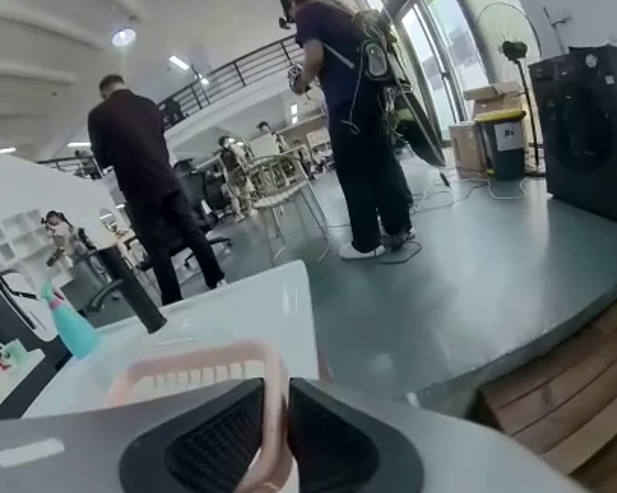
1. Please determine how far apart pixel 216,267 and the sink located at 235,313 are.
roughly 1.21 metres
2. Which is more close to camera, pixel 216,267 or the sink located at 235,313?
the sink located at 235,313
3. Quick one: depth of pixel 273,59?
roughly 4.52 metres
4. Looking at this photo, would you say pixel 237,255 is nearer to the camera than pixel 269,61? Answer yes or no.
yes
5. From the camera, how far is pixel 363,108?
roughly 1.03 metres
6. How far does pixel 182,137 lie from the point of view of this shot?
roughly 4.79 metres
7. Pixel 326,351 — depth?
roughly 0.82 metres
